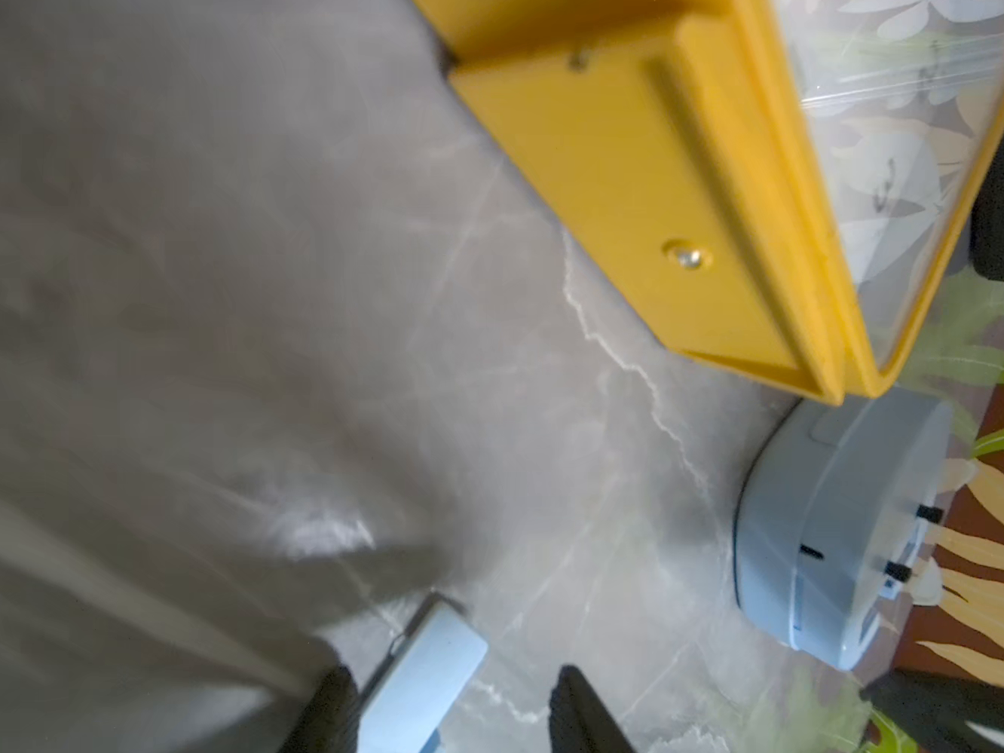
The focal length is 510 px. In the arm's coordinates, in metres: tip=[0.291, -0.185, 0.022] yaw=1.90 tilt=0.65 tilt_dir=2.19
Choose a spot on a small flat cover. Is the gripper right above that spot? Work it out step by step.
Small flat cover: at (421, 671)
Where the gripper would land: (417, 660)
Gap right in the image ≈ 0.001 m
Gap up in the image ≈ -0.003 m
Image right, in the arm's axes = (cos(yaw), sin(yaw)) = (cos(1.90), sin(1.90)) = (-0.323, 0.946)
Image up, in the arm's axes = (-sin(yaw), cos(yaw)) = (-0.946, -0.323)
Move = gap right * image right + gap up * image up = 0.001 * (-0.323, 0.946) + (-0.003) * (-0.946, -0.323) = (0.003, 0.002) m
Target = tip + move = (0.291, -0.185) + (0.003, 0.002) = (0.294, -0.183) m
Length of the move = sqrt(0.003^2 + 0.002^2) = 0.004 m
Lined up (within 0.02 m)? 0.004 < 0.02, so yes
